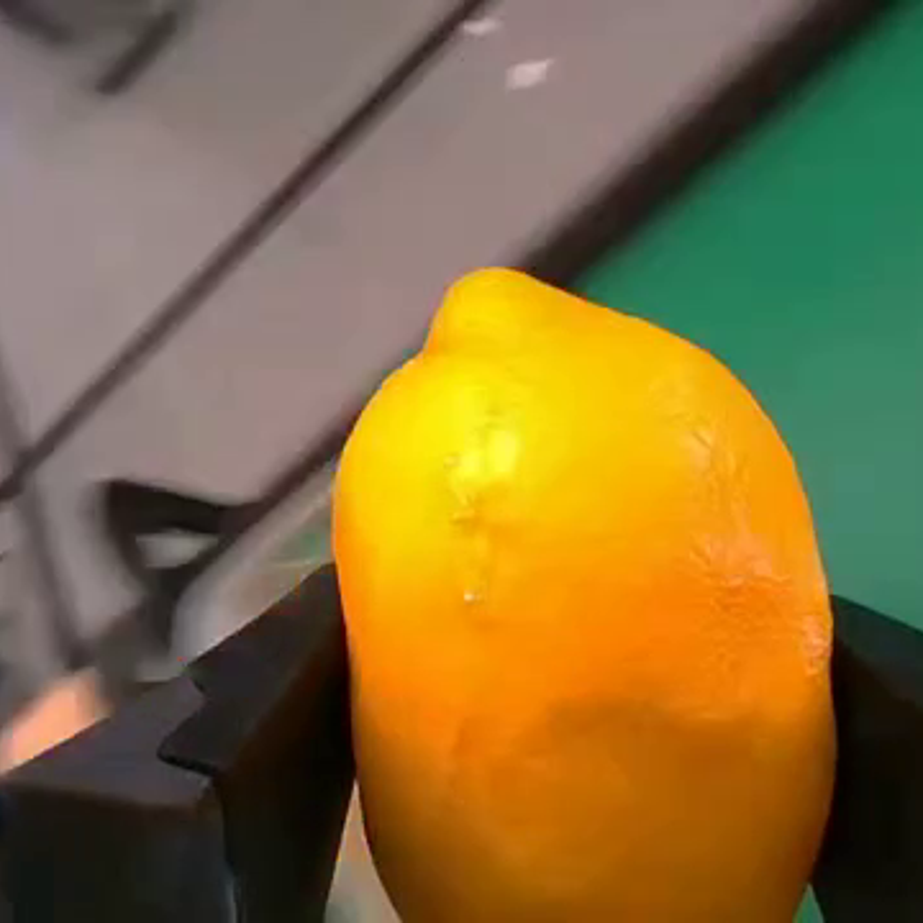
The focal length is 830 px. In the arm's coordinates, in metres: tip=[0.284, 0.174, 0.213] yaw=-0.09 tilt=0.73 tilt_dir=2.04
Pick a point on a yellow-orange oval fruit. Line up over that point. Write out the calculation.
Yellow-orange oval fruit: at (580, 639)
Spot straight below the gripper: (547, 615)
Gap right in the image ≈ 0.017 m
Gap up in the image ≈ -0.006 m
Image right, in the arm's axes = (cos(yaw), sin(yaw)) = (cos(-0.09), sin(-0.09)) = (0.996, -0.090)
Image up, in the arm's axes = (-sin(yaw), cos(yaw)) = (0.090, 0.996)
Move = gap right · image right + gap up · image up = 0.017 · (0.996, -0.090) + (-0.006) · (0.090, 0.996) = (0.016, -0.008) m
Goal = tip + move = (0.284, 0.174) + (0.016, -0.008) = (0.300, 0.166) m
Distance to move = √(0.016² + (-0.008)²) = 0.018 m
Lined up before moving (within 0.02 m)? 0.018 < 0.02, so yes
